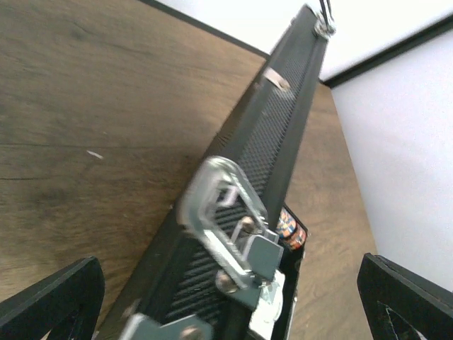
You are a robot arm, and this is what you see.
Ignoring left-right and up-down, how far ahead of the fingers along the approach axis is the silver handle located at (219, 173), in metres? Answer in JSON.
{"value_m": 0.019}
What translation, sideways and vertical only, points the jaws at the silver handle located at (219, 173), in metres? Answer in JSON. Use signs: + is right and down.
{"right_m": -0.004, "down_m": -0.029}
